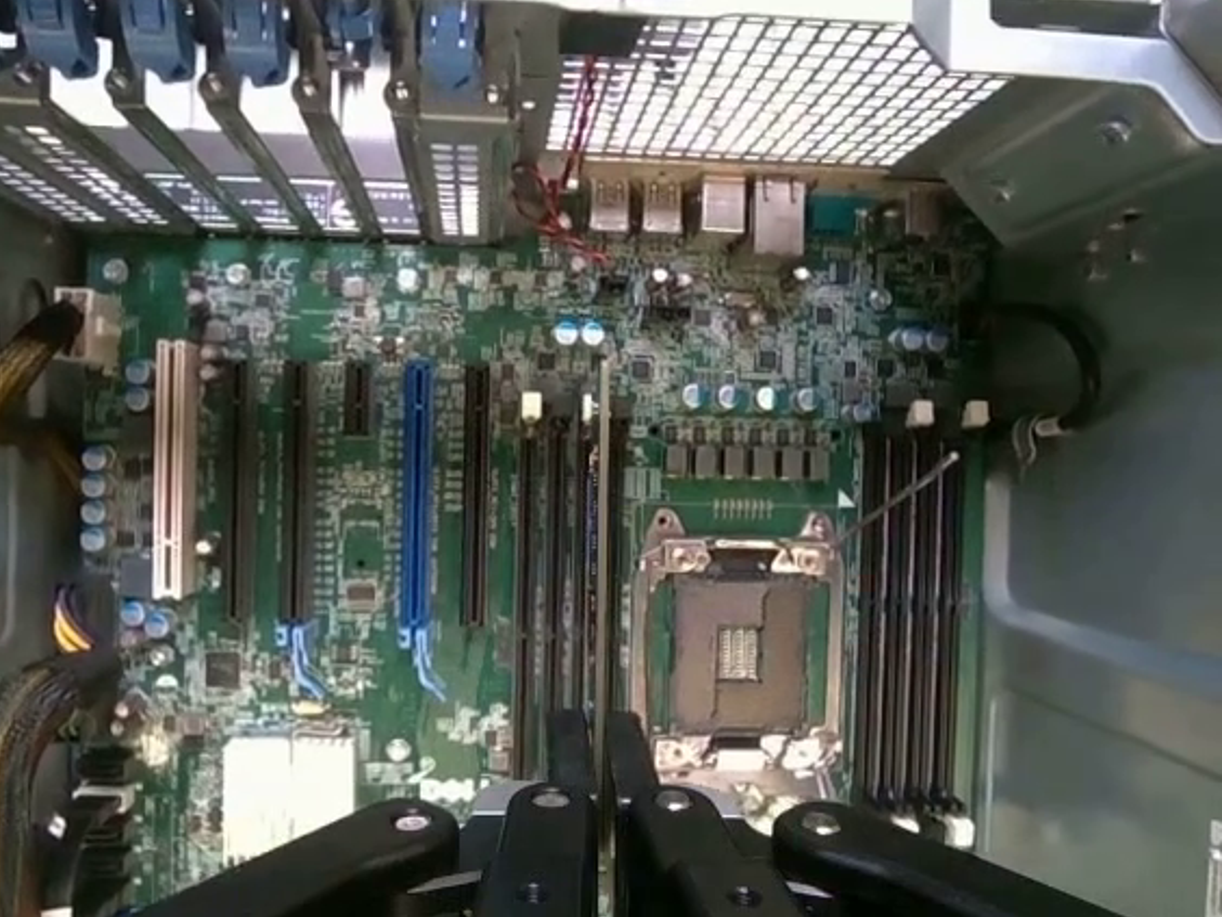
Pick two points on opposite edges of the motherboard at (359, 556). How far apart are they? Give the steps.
Real size ≈ 27.4 cm
Opposite edges: (82, 573), (859, 526)
Size in pixels = sqrt((859 - 82)^2 + (573 - 526)^2) = 778 px
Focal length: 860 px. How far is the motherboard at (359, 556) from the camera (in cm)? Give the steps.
Depth = focal length * real size / size in pixels = 860 * 27.4 / 778 = 30.3 cm
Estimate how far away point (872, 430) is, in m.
0.30
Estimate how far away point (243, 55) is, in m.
0.18
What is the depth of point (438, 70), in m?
0.18
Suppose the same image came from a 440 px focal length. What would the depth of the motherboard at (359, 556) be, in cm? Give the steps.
Depth = focal length * real size / size in pixels = 440 * 27.4 / 778 = 15.5 cm
